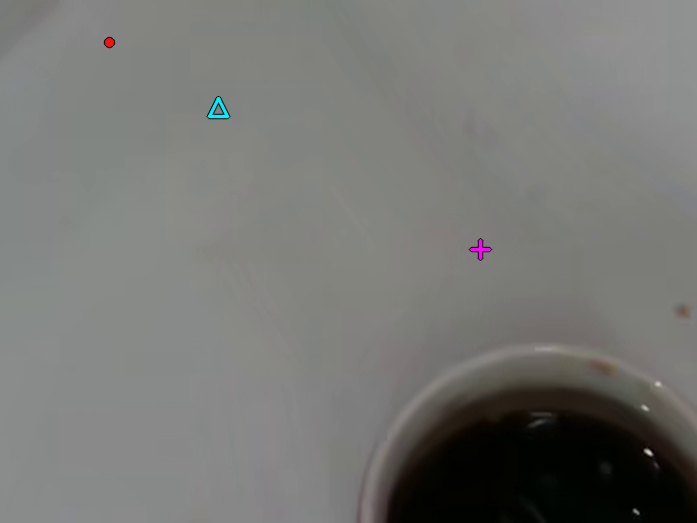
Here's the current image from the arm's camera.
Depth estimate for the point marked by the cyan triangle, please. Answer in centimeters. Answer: 42.4cm, roughly.
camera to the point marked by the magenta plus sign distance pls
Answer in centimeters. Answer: Looks like 38.5cm.
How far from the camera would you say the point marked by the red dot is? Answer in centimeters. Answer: 44.4cm.
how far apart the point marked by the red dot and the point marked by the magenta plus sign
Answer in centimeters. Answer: Straight line: 15.9cm.
